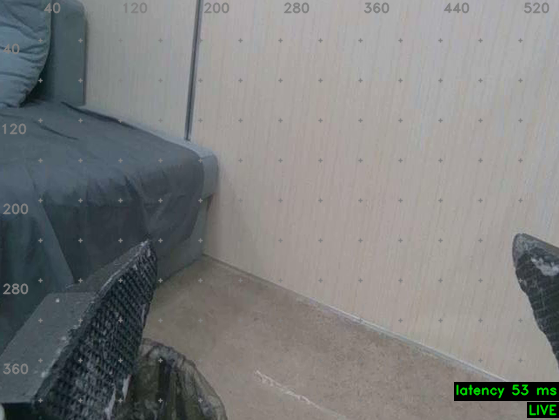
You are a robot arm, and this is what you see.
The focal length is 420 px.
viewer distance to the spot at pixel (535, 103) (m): 1.07
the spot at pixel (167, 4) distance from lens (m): 1.44
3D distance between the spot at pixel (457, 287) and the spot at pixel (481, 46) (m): 0.50
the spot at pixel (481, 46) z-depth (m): 1.10
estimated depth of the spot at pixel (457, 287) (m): 1.22
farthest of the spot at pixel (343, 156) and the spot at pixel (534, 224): spot at pixel (343, 156)
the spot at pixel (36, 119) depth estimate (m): 1.23
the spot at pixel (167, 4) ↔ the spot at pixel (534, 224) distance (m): 1.22
